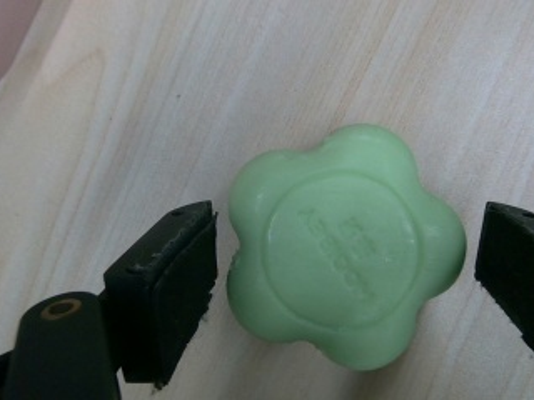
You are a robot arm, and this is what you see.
I'm about to grab the green flower-shaped soap at x=346, y=245. How wide is it in centimetres?
About 6.2 centimetres

The green flower-shaped soap at x=346, y=245 — depth in centimetres?
About 8.8 centimetres

